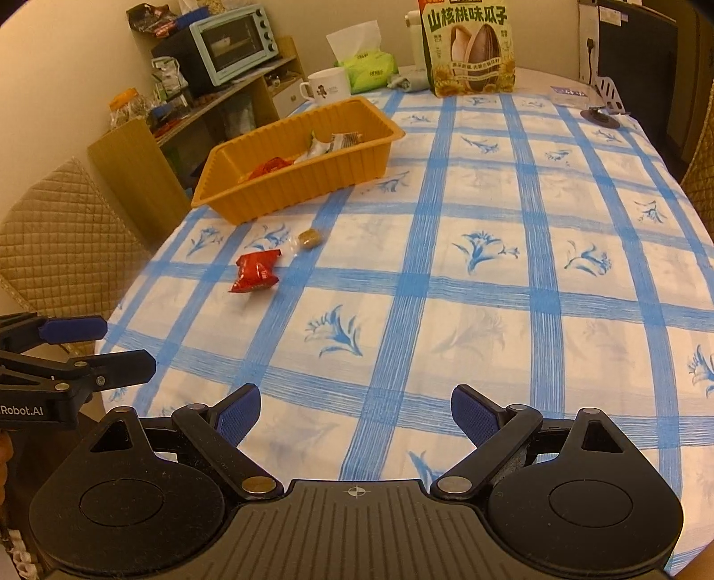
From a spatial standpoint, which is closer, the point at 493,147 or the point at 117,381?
the point at 117,381

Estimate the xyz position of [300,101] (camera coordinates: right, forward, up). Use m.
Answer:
(-0.257, 1.321, 0.965)

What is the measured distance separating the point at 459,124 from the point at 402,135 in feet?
0.678

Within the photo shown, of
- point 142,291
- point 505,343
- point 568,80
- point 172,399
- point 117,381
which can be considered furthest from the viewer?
point 568,80

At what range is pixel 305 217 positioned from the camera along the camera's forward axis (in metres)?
0.396

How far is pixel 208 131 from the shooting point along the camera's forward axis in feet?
4.297

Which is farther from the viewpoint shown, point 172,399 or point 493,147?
point 493,147

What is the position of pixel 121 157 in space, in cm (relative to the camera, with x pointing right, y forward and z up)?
(-75.3, 79.0, 48.5)

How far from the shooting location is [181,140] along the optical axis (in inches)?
46.45

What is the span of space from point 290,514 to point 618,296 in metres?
0.319

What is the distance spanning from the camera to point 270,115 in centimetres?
119.3

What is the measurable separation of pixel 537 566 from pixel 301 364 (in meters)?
0.250

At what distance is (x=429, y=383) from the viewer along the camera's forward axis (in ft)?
0.782

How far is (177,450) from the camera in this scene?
78 mm

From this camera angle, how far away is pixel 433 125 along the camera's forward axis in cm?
49.3

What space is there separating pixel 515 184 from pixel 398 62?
1.163m

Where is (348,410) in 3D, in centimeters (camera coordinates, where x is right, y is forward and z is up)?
(-0.6, 24.0, -7.5)

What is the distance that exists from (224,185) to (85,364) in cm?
40.2

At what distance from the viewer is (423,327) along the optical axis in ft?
0.880

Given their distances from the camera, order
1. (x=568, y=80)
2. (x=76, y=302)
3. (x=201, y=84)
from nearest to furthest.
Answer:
(x=568, y=80)
(x=76, y=302)
(x=201, y=84)

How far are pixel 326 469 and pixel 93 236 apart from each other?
3.312 feet

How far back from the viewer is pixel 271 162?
1.524 feet

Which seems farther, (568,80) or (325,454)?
(568,80)
